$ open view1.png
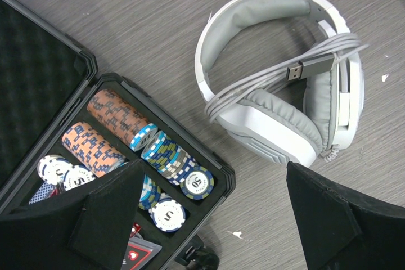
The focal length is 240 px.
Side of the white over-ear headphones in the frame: right.
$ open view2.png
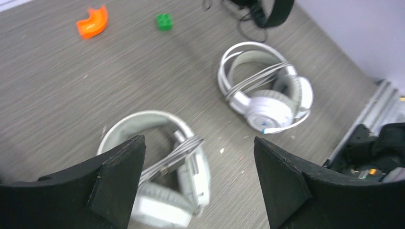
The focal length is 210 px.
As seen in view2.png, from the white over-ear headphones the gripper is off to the left.
